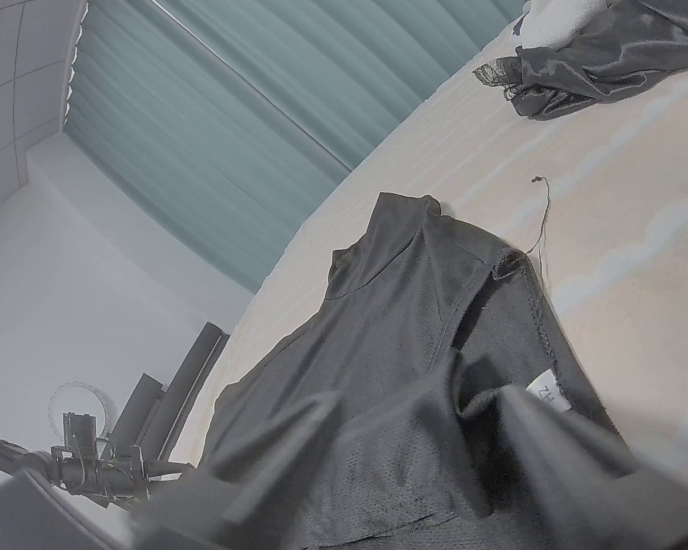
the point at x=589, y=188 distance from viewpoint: 11.9 cm
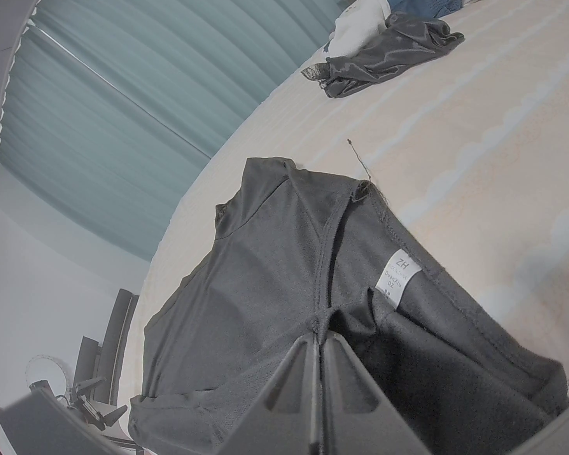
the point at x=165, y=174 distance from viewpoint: 165.1 cm
